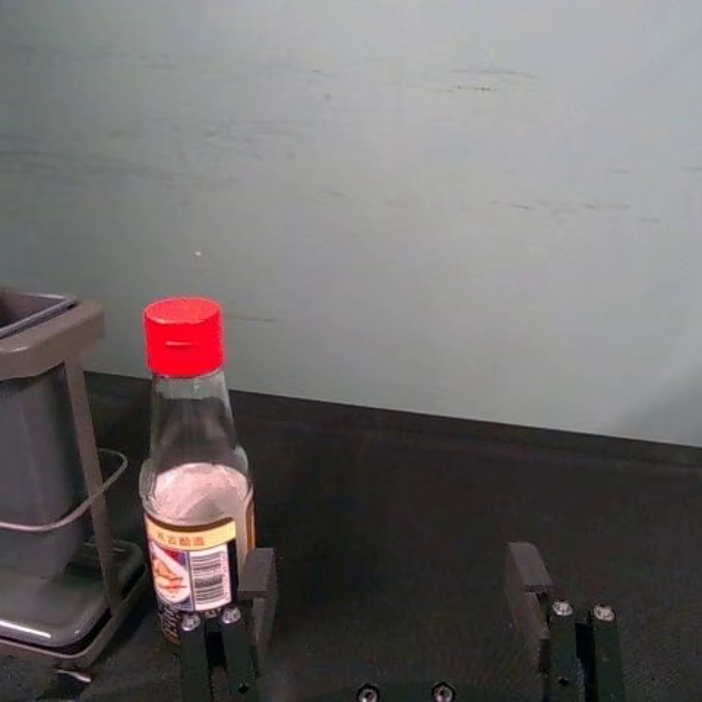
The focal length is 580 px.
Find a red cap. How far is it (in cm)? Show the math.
Pixel: (182, 325)
Endpoints: (146, 339), (222, 334)
Size in the image = √((222 − 146)² + (339 − 334)²) = 76 px
True size ≈ 2.8 cm
Distance from the camera = focal length × true size ÷ size in the image = 580 × 2.8 ÷ 76 = 21.4 cm
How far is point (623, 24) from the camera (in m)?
0.632
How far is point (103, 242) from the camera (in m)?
0.841
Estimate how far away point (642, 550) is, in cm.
37.3
